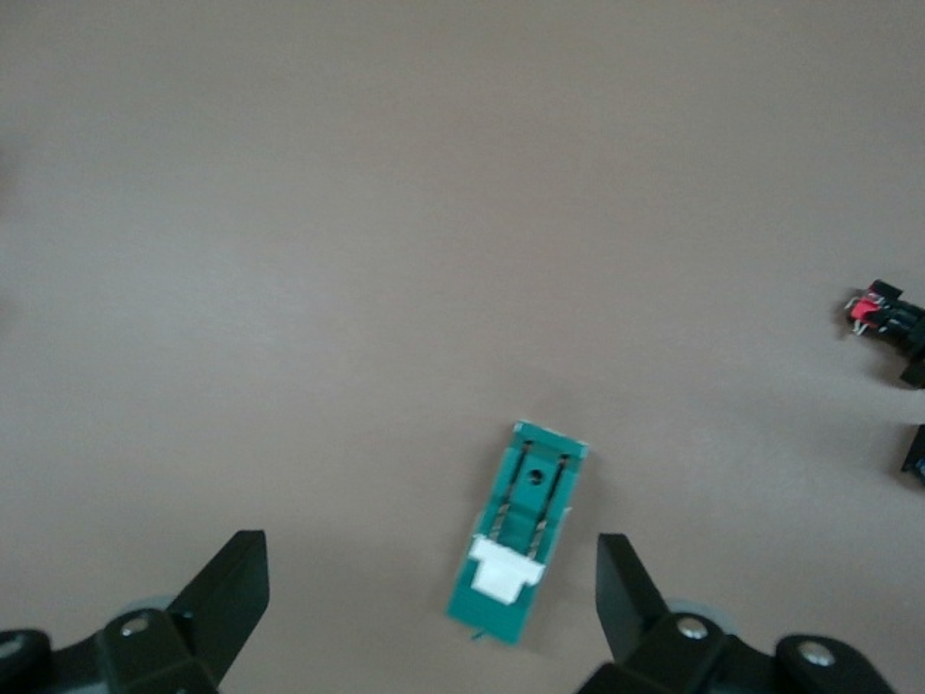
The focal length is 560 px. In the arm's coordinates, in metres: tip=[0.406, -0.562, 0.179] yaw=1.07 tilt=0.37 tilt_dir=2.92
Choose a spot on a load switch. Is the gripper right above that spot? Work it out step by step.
Load switch: at (519, 555)
Spot straight below the gripper: (477, 537)
Offset right in the image ≈ 0.021 m
Offset up in the image ≈ -0.010 m
Image right, in the arm's axes = (cos(yaw), sin(yaw)) = (cos(1.07), sin(1.07)) = (0.480, 0.877)
Image up, in the arm's axes = (-sin(yaw), cos(yaw)) = (-0.877, 0.480)
Move = offset right · image right + offset up · image up = 0.021 · (0.480, 0.877) + (-0.010) · (-0.877, 0.480) = (0.019, 0.014) m
New position = tip + move = (0.406, -0.562) + (0.019, 0.014) = (0.425, -0.548) m
Distance to move = √(0.019² + 0.014²) = 0.024 m
Lined up (within 0.02 m)? 0.024 ≥ 0.02, so no
